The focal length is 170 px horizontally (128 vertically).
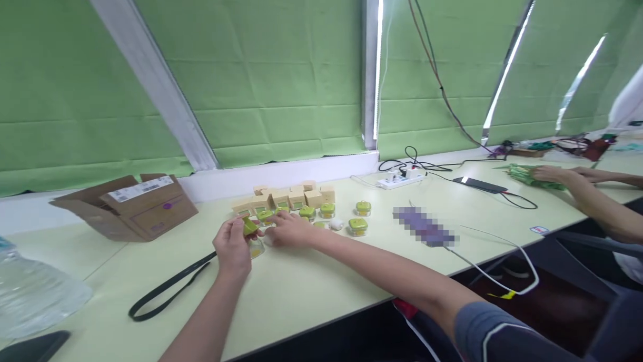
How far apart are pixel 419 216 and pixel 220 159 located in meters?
0.814

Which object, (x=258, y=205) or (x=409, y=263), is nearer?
(x=409, y=263)

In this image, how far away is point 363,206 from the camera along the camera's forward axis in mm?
513

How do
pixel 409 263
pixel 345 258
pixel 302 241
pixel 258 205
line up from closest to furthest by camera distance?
pixel 409 263, pixel 345 258, pixel 302 241, pixel 258 205

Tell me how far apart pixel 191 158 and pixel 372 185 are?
0.753 meters

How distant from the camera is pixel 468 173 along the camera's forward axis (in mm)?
759

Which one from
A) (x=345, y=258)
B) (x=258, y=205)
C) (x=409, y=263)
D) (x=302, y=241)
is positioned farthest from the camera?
(x=258, y=205)

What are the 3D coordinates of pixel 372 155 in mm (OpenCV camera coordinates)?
(260, -175, 829)

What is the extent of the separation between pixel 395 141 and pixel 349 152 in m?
0.248

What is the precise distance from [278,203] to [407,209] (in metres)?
0.413

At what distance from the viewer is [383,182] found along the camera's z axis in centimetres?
70.0

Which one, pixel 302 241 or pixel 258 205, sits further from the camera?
pixel 258 205

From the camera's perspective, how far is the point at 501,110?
87.1 centimetres

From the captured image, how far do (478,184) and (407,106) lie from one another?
0.544 m

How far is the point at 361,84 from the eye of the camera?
28.44 inches

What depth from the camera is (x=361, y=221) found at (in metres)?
0.434

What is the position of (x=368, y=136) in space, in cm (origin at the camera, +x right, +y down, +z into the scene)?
(24.0, -30.1, 82.9)

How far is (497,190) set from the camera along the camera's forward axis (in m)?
0.583

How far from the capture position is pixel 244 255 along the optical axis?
315 mm

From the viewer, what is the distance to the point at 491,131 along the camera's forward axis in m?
0.936

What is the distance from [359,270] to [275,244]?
0.233m

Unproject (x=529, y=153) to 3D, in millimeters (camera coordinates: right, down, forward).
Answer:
(1245, -215, 904)
